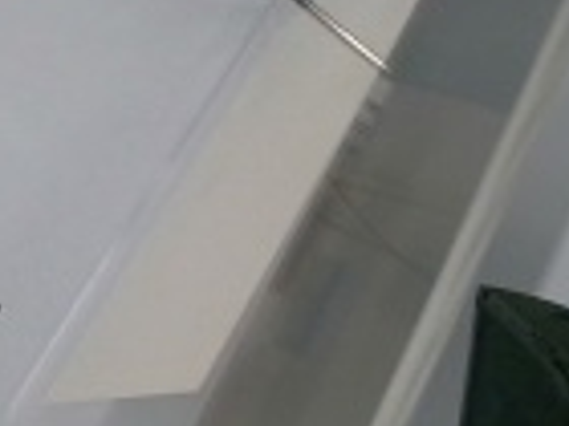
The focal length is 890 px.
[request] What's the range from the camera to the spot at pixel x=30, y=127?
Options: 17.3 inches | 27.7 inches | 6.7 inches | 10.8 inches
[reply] 17.3 inches
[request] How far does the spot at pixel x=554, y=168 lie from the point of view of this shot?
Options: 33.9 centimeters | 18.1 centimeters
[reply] 33.9 centimeters
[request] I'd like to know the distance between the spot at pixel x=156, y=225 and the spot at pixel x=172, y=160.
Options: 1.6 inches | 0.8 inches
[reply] 1.6 inches
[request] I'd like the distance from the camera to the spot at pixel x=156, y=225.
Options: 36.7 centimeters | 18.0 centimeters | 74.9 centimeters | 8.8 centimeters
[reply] 36.7 centimeters
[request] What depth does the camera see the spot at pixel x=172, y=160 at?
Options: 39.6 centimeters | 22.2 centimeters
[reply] 39.6 centimeters
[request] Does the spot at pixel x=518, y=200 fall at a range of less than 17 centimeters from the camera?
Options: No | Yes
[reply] No
